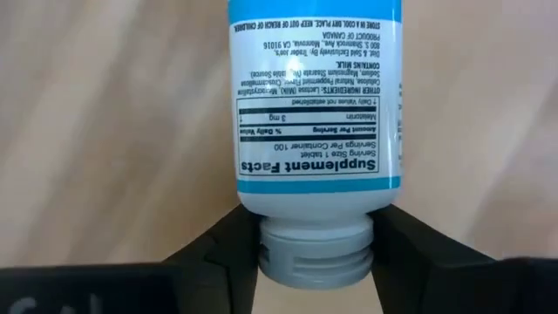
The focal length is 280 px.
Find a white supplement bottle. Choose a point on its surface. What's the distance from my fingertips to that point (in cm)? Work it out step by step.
Where the fingertips would meet: at (308, 209), depth ≈ 11.0 cm
White supplement bottle: at (316, 47), depth ≈ 6.8 cm
Forward = object depth − fingertip depth = 6.8 − 11.0 = -4.2 cm
Right of the fingertips ≈ -0.2 cm
Down from the fingertips ≈ -4.6 cm
Distance = √(forward² + right² + down²) = √((-4.2)² + (-0.2)² + (-4.6)²) = 6.2 cm
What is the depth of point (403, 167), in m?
0.12
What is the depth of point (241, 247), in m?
0.07
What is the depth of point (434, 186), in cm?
12.5
